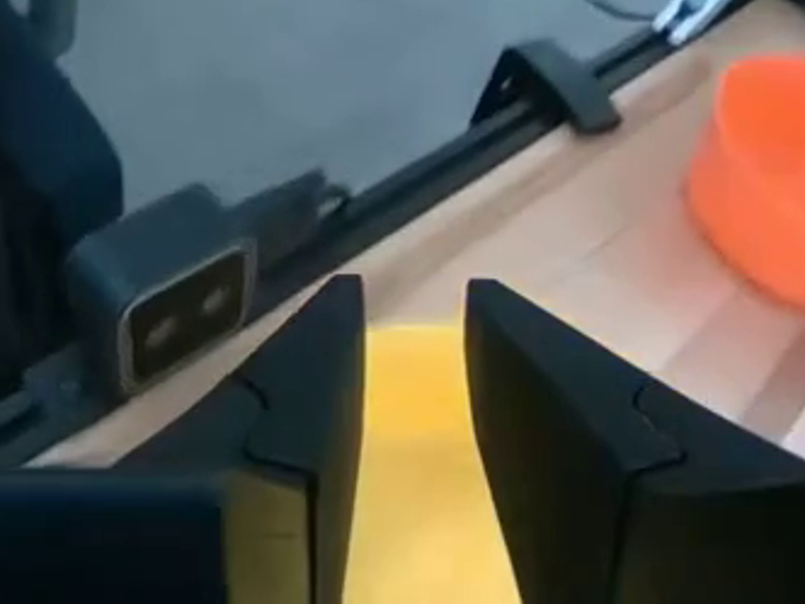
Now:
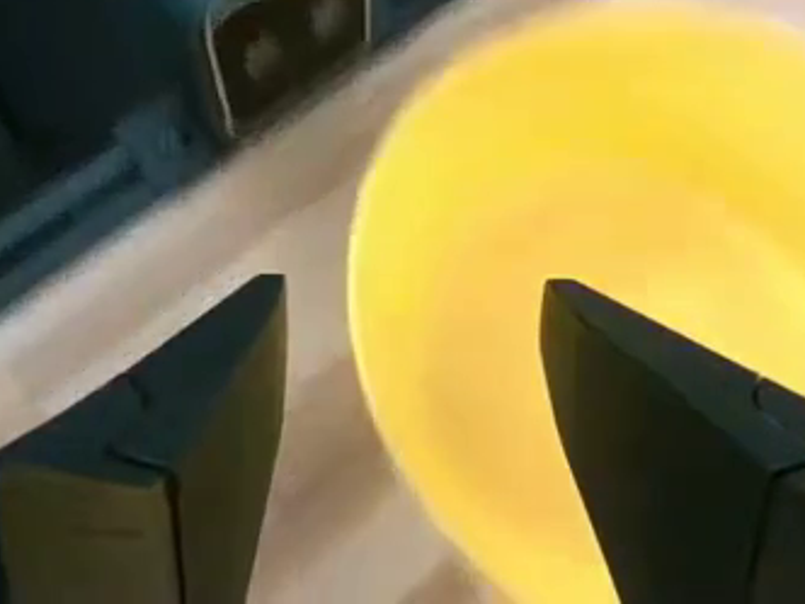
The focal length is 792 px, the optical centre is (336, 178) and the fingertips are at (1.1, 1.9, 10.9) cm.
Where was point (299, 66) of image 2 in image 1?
[187, 340]
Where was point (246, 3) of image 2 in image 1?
[155, 292]
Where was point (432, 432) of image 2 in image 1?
out of view
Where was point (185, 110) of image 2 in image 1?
[87, 368]
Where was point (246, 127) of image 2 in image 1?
[140, 385]
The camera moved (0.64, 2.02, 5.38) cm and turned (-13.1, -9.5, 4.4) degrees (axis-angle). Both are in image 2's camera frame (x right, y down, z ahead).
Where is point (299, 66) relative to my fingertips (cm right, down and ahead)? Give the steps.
Same point in image 1: (187, 340)
Lens distortion: small
Without the rotation = (187, 340) rotated by (13.1, 9.5, -4.4) degrees = (328, 161)
Parallax in y = 161 - 66 = 95 px
Pixels from centre = 161 - 178 = -17 px
Depth = (focal length * move down - pixels from centre * move ahead) / parallax = (792 * 2.02 - (-17) * 5.38) / 95 = (1599.84 - (-91.46)) / 95 = 1691.3 / 95 = 17.8 cm
Right of the camera = (x - centre x) * depth / focal length = (299 - 336) * 17.8 / 792 = -0.8 cm
Down from the camera = (y - centre y) * depth / focal length = (66 - 178) * 17.8 / 792 = -2.5 cm
From the fingertips = (right, down, depth) - fingertips = (-0.8, -2.5, 17.8) - (1.1, 1.9, 10.9) = (-1.9, -4.4, 6.9) cm
Would the fingertips close on that exact spot? no
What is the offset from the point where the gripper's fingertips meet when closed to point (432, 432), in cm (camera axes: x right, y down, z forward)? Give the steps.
Same point in image 1: out of view, so can't triangulate
Estimated depth: about 15.8 cm
Right of the camera = (x - centre x) * depth / focal length = (432 - 336) * 15.8 / 792 = 1.9 cm
Down from the camera = (y - centre y) * depth / focal length = (432 - 178) * 15.8 / 792 = 5.1 cm
From the fingertips = (right, down, depth) - fingertips = (1.9, 5.1, 15.8) - (1.1, 1.9, 10.9) = (0.8, 3.2, 4.9) cm
Would the fingertips close on that exact spot? no
